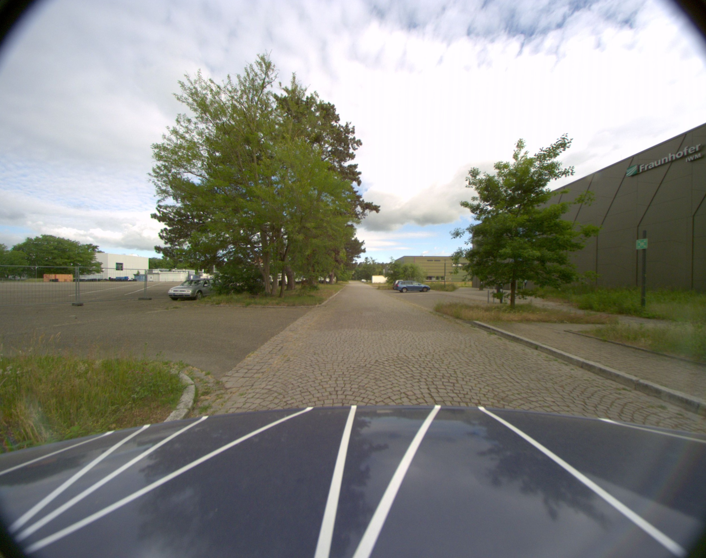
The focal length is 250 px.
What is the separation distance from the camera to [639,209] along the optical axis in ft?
54.6

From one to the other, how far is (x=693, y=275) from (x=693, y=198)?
4310mm

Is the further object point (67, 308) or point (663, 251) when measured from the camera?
point (663, 251)

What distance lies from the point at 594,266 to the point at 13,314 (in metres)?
34.7

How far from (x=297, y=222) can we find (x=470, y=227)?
791cm

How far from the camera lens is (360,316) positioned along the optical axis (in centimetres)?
1087

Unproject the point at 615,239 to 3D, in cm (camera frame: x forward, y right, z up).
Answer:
(1821, 1918, 309)

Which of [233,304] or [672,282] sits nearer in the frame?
[233,304]

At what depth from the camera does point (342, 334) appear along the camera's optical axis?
741cm

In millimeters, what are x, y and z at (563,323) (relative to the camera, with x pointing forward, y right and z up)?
(8446, 7133, -1422)

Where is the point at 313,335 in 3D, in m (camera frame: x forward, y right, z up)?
(7.40, -1.22, -1.60)

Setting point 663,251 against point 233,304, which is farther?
point 663,251

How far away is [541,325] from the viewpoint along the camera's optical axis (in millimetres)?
8454

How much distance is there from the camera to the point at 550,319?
339 inches

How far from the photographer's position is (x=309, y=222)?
1164cm

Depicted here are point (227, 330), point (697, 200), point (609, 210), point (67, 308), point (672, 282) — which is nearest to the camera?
point (227, 330)

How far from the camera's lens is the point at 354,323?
9.35 meters

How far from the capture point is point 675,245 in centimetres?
1477

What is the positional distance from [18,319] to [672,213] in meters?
32.7

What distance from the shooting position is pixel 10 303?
14268mm

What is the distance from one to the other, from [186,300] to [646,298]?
24.9m

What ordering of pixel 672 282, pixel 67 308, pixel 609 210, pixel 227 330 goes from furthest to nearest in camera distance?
pixel 609 210 → pixel 672 282 → pixel 67 308 → pixel 227 330

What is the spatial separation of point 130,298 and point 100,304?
462cm
